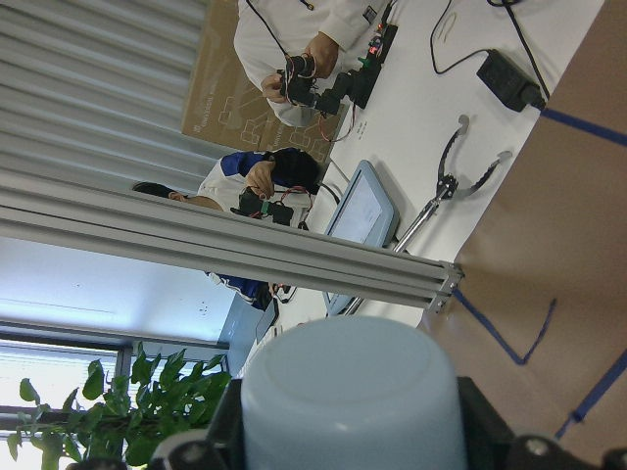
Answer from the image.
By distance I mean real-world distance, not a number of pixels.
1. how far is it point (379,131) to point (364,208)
Looks like 19.4 cm.
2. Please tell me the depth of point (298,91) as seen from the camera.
Roughly 113.2 cm.
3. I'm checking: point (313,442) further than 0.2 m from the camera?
no
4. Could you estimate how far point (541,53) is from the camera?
About 64.9 cm from the camera.
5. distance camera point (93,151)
Roughly 311.2 cm.
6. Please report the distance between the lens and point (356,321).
Looks like 14.3 cm.
